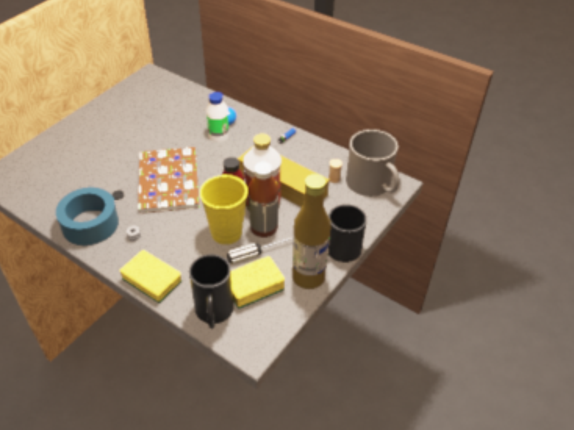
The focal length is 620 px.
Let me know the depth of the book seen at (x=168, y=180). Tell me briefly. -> 125 cm.
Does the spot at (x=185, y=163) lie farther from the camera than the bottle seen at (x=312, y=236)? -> yes
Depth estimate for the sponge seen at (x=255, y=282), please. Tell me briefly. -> It's about 105 cm away.
